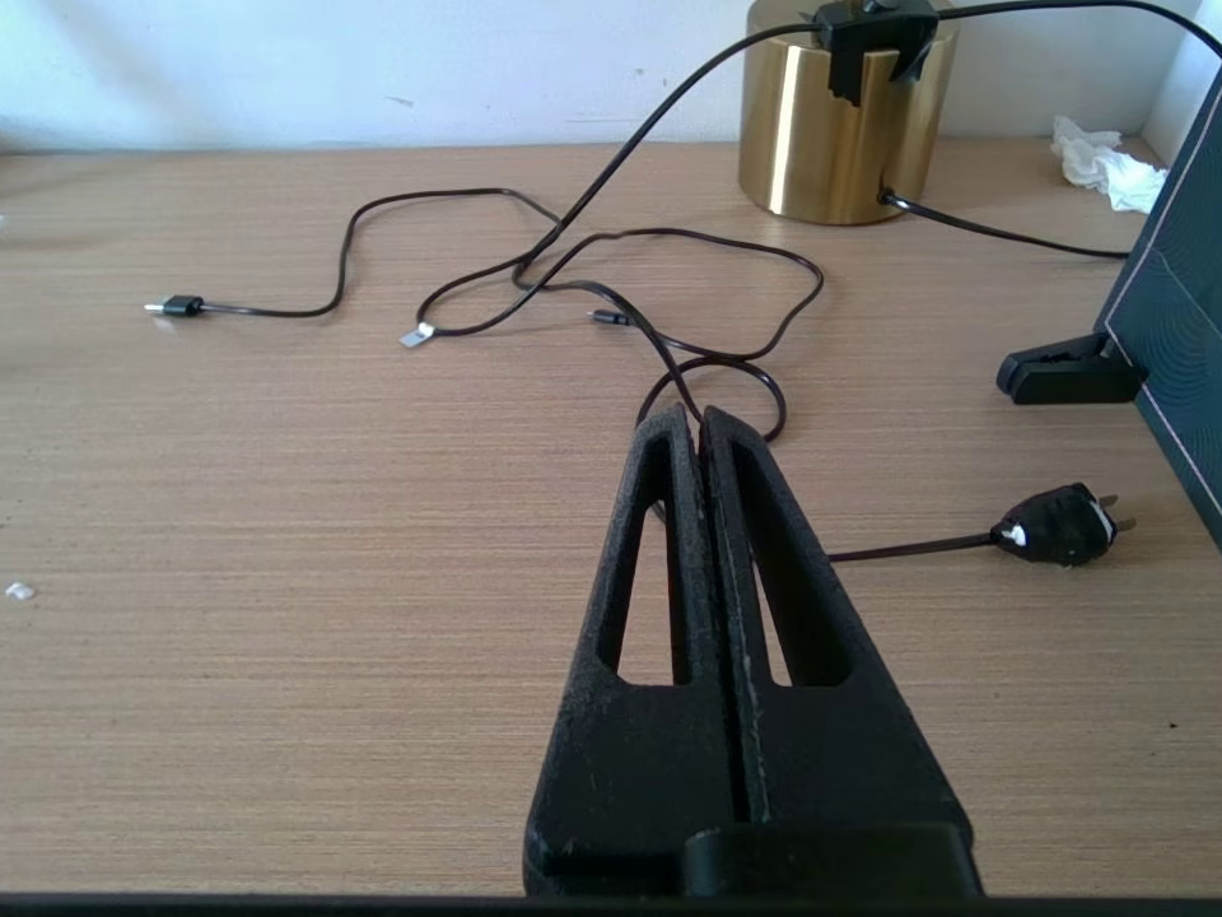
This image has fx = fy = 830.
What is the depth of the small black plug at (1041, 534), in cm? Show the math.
Physical size: about 4.9 cm
Endpoints: (1001, 548), (1108, 513)
Size in the image = sqrt((1108 - 1001)^2 + (548 - 513)^2) = 113 px
Depth = focal length * physical size / size in the image = 830 * 4.9 / 113 = 36.0 cm
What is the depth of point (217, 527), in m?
0.359
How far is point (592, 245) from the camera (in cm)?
50.4
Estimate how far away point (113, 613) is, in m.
0.330
